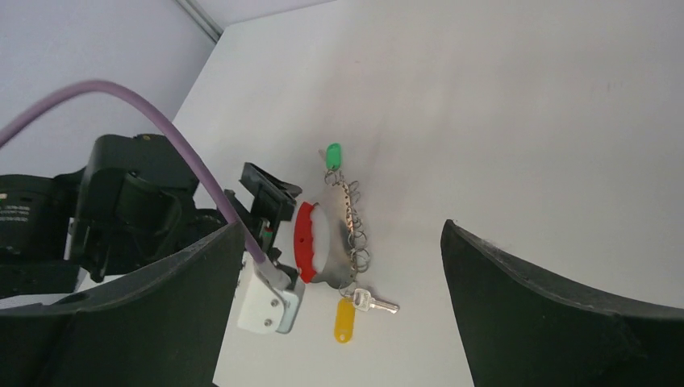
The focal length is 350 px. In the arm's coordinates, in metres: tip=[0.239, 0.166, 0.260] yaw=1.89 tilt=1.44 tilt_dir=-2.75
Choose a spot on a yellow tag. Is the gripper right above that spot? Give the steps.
Yellow tag: at (345, 305)
Spot straight below the gripper: (460, 325)
Offset right in the image ≈ -0.125 m
Offset up in the image ≈ 0.031 m
Image right, in the arm's axes = (cos(yaw), sin(yaw)) = (cos(1.89), sin(1.89)) = (-0.314, 0.949)
Image up, in the arm's axes = (-sin(yaw), cos(yaw)) = (-0.949, -0.314)
Move = offset right * image right + offset up * image up = -0.125 * (-0.314, 0.949) + 0.031 * (-0.949, -0.314) = (0.010, -0.128) m
Goal = tip + move = (0.239, 0.166) + (0.010, -0.128) = (0.249, 0.038) m
Length of the move = sqrt(0.010^2 + (-0.128)^2) = 0.128 m
Lined up (within 0.02 m)? 0.128 >= 0.02, so no
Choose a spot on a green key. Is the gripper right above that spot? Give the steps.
Green key: at (333, 153)
Spot straight below the gripper: (460, 325)
Offset right in the image ≈ -0.140 m
Offset up in the image ≈ 0.251 m
Image right, in the arm's axes = (cos(yaw), sin(yaw)) = (cos(1.89), sin(1.89)) = (-0.314, 0.949)
Image up, in the arm's axes = (-sin(yaw), cos(yaw)) = (-0.949, -0.314)
Move = offset right * image right + offset up * image up = -0.140 * (-0.314, 0.949) + 0.251 * (-0.949, -0.314) = (-0.194, -0.212) m
Goal = tip + move = (0.239, 0.166) + (-0.194, -0.212) = (0.045, -0.046) m
Length of the move = sqrt((-0.194)^2 + (-0.212)^2) = 0.287 m
Lined up (within 0.02 m)? 0.287 >= 0.02, so no
